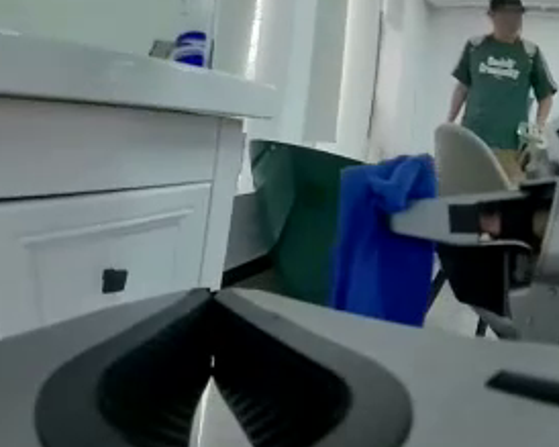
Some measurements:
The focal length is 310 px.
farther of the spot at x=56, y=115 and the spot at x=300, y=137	spot at x=300, y=137
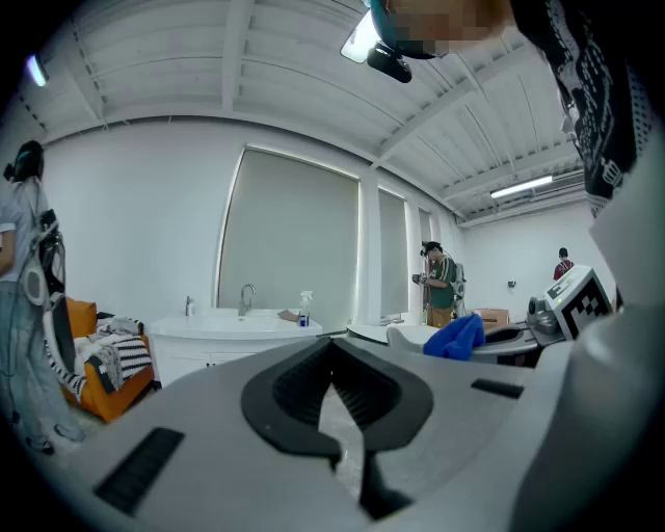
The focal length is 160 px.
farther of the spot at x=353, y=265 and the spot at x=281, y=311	spot at x=353, y=265
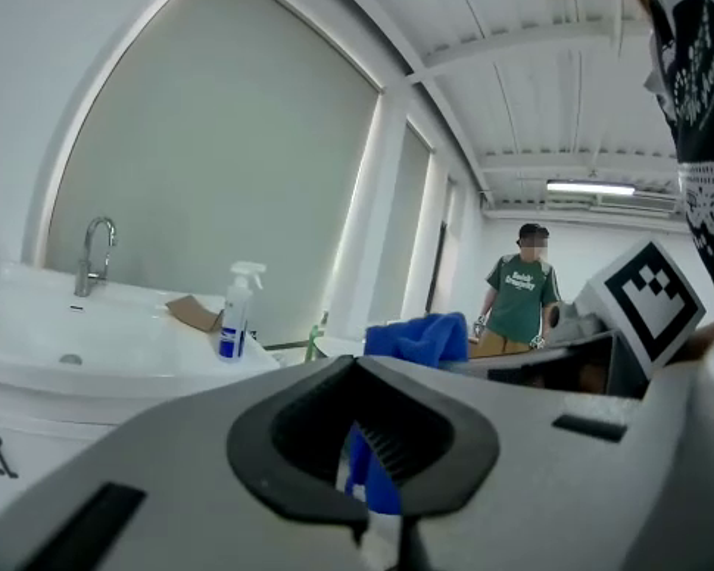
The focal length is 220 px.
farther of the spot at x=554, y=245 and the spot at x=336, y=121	spot at x=554, y=245
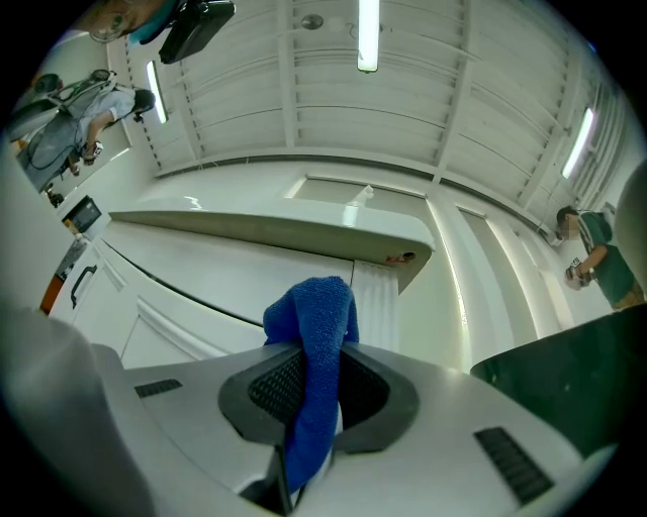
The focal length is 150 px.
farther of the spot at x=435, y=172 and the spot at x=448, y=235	spot at x=435, y=172
